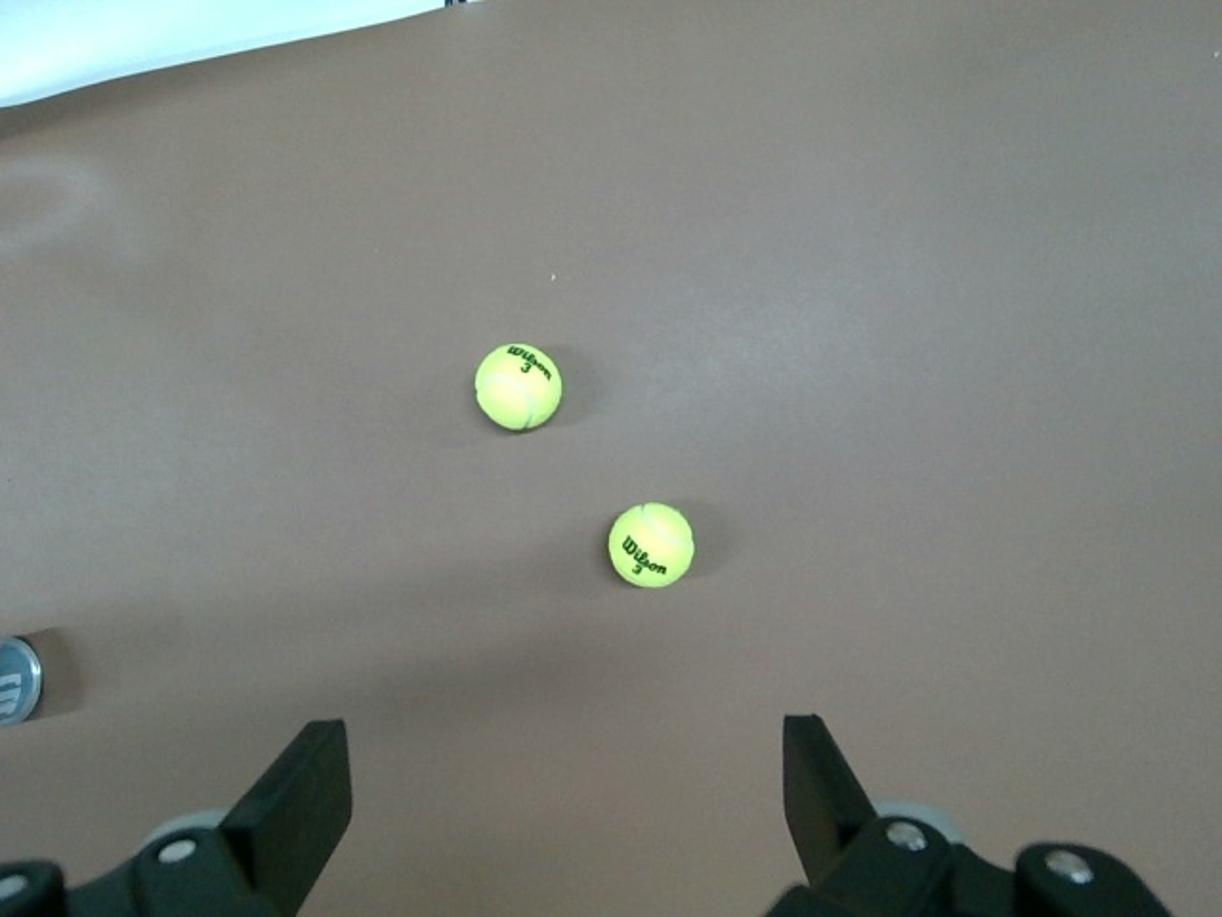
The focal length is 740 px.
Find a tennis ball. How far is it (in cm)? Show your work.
Pixel: (520, 386)
Edge pixels: (476, 386), (562, 386)
Apparent span = 562 − 476 = 86 px
Real span ≈ 6.7 cm
Depth = focal length × real span / apparent span = 740 × 6.7 / 86 = 57.7 cm
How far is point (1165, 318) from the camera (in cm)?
61.1
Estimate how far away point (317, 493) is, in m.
0.638
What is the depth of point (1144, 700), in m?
0.619
